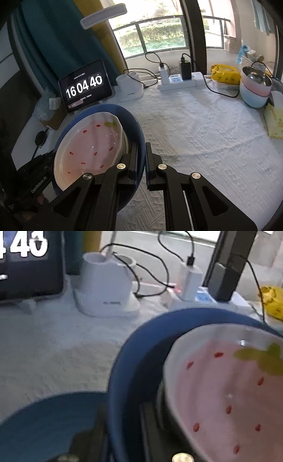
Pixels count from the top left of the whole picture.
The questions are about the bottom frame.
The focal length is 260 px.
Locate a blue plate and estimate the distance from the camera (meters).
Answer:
[43,445], 0.191 meters

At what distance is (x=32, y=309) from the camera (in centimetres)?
34.8

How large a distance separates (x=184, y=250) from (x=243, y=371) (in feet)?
6.676

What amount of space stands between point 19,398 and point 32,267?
0.690 ft

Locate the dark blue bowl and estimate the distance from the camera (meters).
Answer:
(127, 370), 0.125 meters

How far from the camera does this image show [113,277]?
0.399m

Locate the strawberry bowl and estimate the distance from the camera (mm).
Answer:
(255, 413), 166 mm

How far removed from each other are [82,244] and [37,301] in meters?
0.131

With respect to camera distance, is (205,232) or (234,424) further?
(205,232)

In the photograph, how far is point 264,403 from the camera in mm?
166

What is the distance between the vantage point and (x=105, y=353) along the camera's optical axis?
12.86 inches

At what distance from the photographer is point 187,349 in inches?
5.78

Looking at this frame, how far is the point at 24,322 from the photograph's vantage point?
329 millimetres

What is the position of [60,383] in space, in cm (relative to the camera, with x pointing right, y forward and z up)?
(-8.9, 26.9, -4.1)

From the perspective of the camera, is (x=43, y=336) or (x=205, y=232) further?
(x=205, y=232)

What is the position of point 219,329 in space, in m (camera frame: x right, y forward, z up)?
(0.051, 0.163, 0.011)

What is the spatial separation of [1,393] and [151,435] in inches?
8.15

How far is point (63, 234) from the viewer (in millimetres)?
366

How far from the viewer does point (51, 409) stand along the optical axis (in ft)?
0.654
